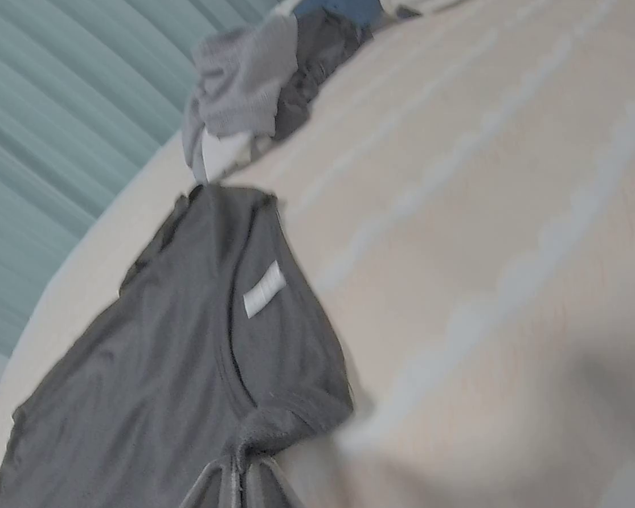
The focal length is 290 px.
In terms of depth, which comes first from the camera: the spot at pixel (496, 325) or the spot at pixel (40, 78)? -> The spot at pixel (496, 325).
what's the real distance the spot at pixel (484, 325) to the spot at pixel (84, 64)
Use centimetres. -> 169.8cm.
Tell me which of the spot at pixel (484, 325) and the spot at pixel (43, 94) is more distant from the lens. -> The spot at pixel (43, 94).
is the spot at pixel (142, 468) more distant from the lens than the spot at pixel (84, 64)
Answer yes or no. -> No.
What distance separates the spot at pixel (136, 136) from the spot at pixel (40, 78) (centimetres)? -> 58.3cm.
